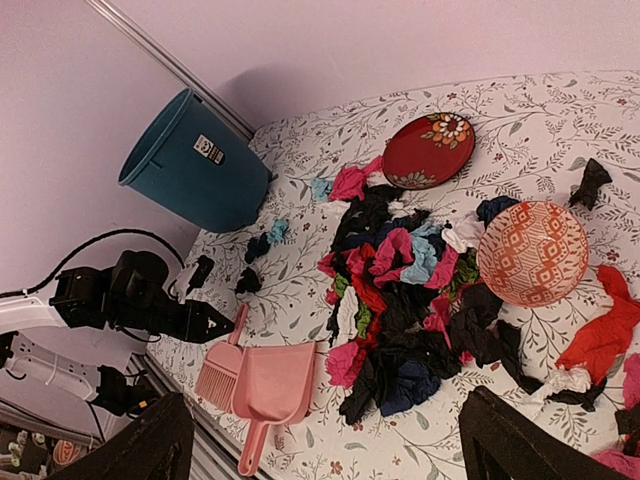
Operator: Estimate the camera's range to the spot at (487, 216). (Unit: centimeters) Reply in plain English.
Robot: The spot at (487, 216) is at a depth of 38.4 cm.
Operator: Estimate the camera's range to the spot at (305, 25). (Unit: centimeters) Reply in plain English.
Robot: The spot at (305, 25) is at a depth of 57.1 cm.
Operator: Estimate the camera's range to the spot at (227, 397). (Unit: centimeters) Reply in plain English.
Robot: The spot at (227, 397) is at a depth of 51.4 cm.
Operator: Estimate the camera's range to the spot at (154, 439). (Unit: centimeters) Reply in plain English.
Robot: The spot at (154, 439) is at a depth of 7.4 cm.
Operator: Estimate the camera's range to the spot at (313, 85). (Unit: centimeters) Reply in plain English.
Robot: The spot at (313, 85) is at a depth of 72.7 cm.
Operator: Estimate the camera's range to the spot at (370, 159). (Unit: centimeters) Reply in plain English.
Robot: The spot at (370, 159) is at a depth of 59.3 cm.
